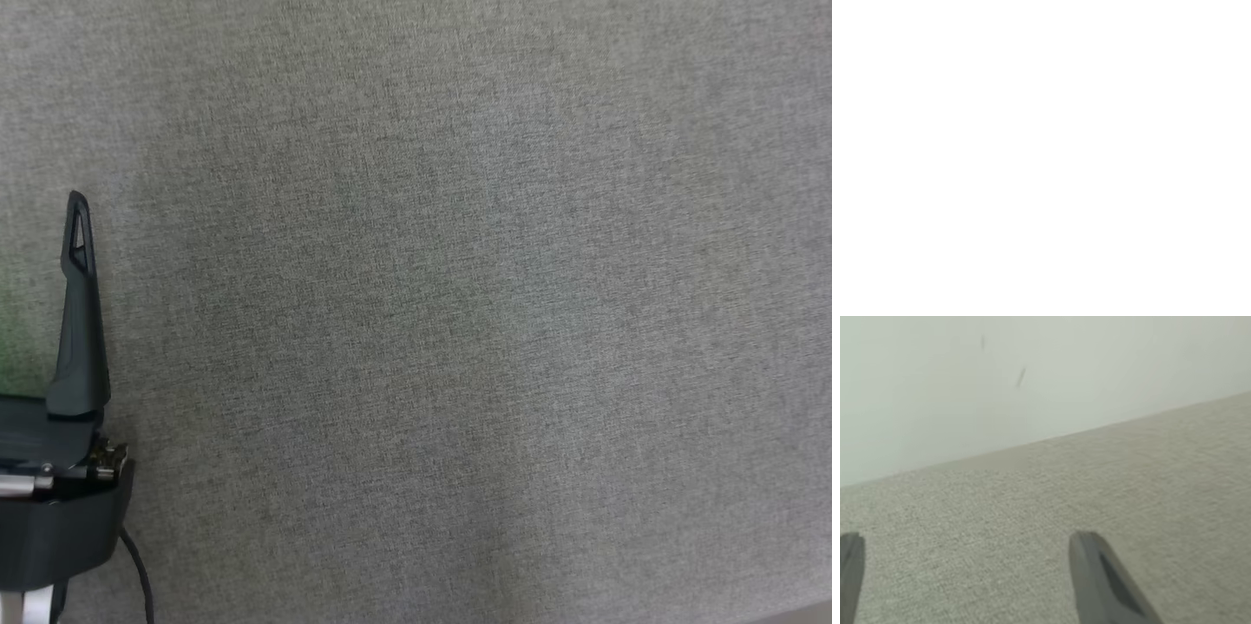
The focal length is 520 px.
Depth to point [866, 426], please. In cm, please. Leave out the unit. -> 42.3
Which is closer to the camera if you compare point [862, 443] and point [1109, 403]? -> point [862, 443]
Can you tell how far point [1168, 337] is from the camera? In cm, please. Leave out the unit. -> 54.8
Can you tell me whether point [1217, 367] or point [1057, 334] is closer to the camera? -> point [1057, 334]
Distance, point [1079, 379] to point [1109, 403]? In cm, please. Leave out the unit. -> 4.7
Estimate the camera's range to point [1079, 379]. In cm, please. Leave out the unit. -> 51.4
